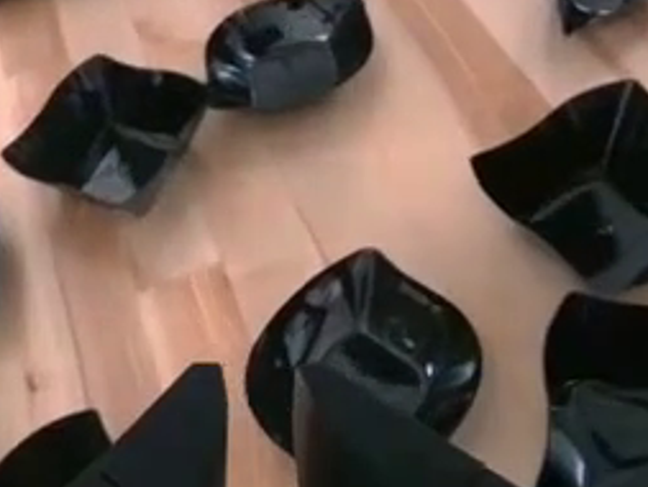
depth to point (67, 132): 42.0 centimeters.
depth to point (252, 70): 44.8 centimeters.
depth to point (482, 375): 34.8 centimeters.
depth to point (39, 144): 41.3 centimeters.
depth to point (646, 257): 37.1 centimeters.
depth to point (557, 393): 32.9 centimeters.
